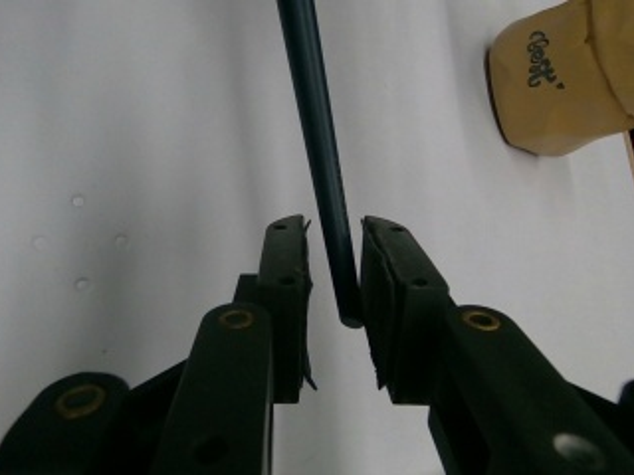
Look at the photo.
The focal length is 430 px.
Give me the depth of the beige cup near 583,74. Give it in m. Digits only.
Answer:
0.222
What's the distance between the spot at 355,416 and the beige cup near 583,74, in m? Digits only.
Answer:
0.202
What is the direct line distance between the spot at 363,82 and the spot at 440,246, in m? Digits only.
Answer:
0.083
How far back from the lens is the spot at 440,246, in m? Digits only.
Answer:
0.202
